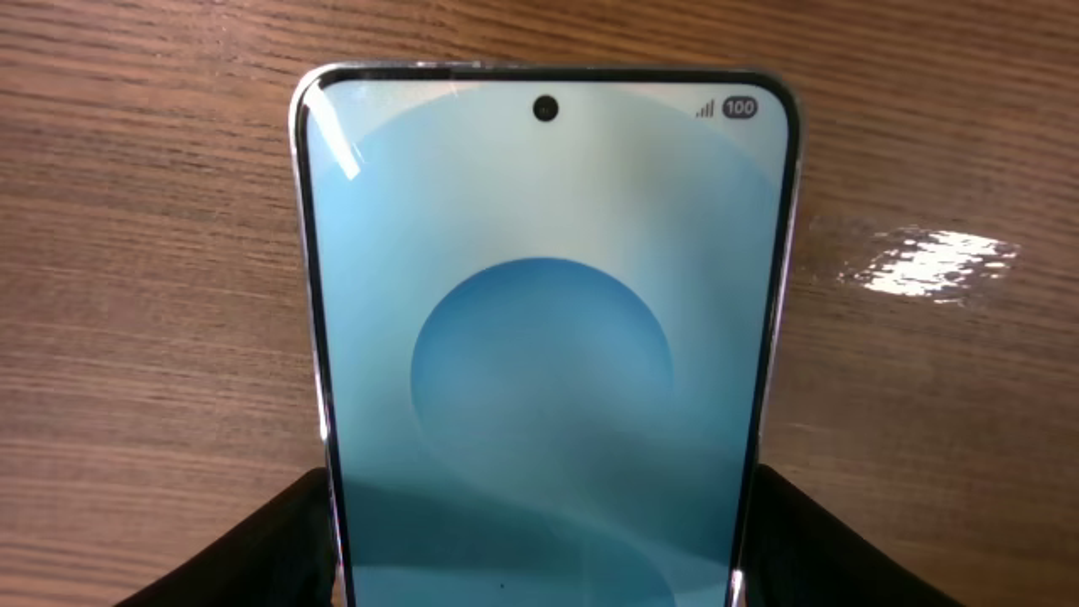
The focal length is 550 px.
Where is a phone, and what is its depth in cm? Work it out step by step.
Pixel: (548, 204)
Edge pixels: (314, 334), (774, 334)
Size in the image = 774 - 314 = 460 px
Physical size ~ 6.9 cm
Distance from the camera = focal length * physical size / size in the image = 550 * 6.9 / 460 = 8.2 cm
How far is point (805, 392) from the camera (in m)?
0.148
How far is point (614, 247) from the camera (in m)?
0.078
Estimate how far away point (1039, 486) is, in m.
0.160
